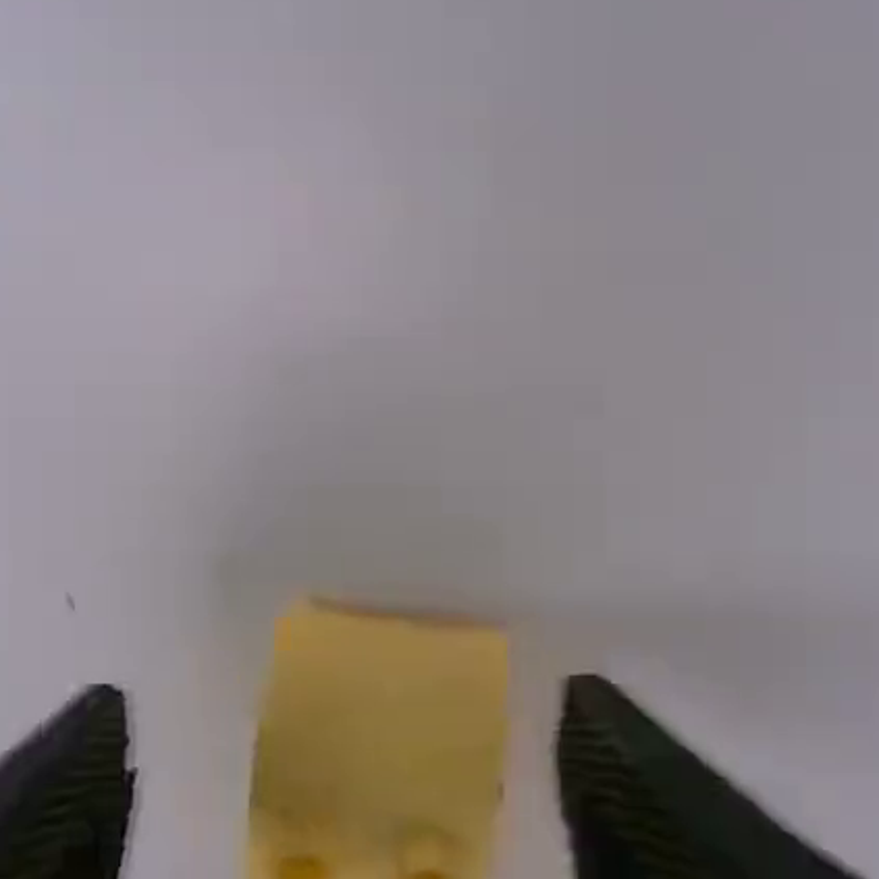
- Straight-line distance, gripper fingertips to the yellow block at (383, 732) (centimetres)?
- 0.5 centimetres.
